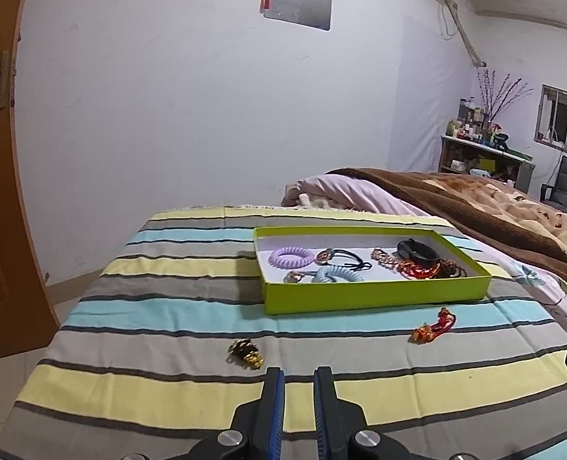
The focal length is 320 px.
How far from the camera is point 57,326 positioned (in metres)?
0.87

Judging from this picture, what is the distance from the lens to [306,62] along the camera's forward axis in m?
1.48

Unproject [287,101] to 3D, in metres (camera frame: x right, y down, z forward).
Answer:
(0.014, -0.650, 1.507)

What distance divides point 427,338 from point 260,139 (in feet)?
4.50

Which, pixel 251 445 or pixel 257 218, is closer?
pixel 251 445

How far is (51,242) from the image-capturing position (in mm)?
1090

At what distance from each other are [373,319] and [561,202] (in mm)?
2505

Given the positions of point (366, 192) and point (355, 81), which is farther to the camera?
point (355, 81)

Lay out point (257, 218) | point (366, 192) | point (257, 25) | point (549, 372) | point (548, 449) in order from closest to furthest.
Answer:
point (548, 449)
point (549, 372)
point (257, 218)
point (366, 192)
point (257, 25)

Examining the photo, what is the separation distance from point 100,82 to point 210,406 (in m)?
1.29

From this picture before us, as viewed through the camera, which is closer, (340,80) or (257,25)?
(257,25)

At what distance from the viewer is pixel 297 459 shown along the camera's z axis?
0.15 m

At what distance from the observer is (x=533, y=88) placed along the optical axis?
74.67 inches

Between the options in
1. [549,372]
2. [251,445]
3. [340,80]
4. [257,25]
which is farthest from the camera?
[340,80]

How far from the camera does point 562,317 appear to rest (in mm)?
433

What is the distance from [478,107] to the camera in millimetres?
2339

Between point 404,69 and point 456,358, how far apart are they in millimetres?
2132

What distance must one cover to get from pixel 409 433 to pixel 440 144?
2.68 meters

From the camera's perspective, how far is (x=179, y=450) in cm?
15.6

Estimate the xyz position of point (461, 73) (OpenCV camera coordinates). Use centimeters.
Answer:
(148.7, -146.7, 222.9)

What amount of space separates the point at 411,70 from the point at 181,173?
166.5 centimetres

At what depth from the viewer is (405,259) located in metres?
0.43

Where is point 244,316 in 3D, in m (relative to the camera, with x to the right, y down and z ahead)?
(-0.038, 0.082, 0.293)
